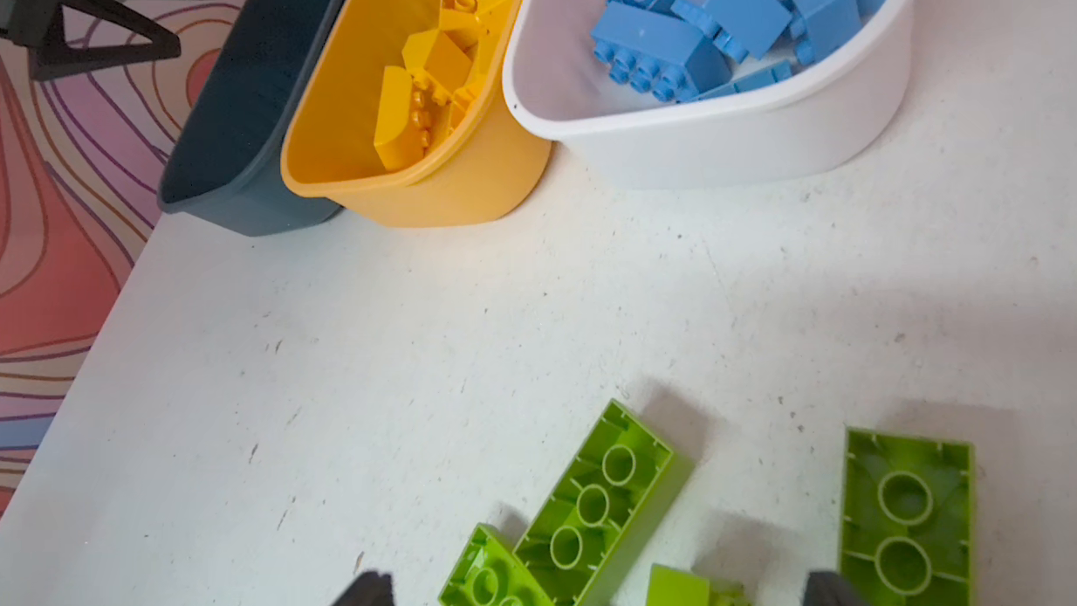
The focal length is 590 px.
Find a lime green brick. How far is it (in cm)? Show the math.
Location: (625, 477)
Edges: (555, 486), (643, 544)
Size in pixels = √((643 − 555)² + (544 − 486)²) = 105 px
True size ≈ 3.7 cm
Distance from the camera = focal length × true size / size in pixels = 590 × 3.7 / 105 = 20.8 cm
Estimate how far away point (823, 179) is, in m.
0.231
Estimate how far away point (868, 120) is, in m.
0.207
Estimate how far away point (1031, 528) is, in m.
0.159
